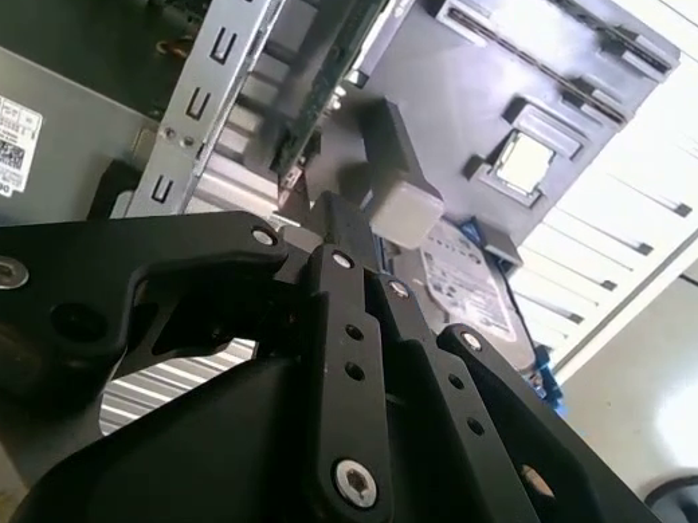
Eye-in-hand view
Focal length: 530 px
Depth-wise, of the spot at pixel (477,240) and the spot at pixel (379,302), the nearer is the spot at pixel (379,302).
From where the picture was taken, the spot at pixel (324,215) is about 150mm away.
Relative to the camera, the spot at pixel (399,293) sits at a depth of 125mm.
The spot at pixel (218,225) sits 110mm from the camera.
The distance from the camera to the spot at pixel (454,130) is 361mm.
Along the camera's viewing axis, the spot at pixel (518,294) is 453mm out.
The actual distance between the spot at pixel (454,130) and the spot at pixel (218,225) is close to 281mm.
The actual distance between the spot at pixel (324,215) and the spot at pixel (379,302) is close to 41mm.
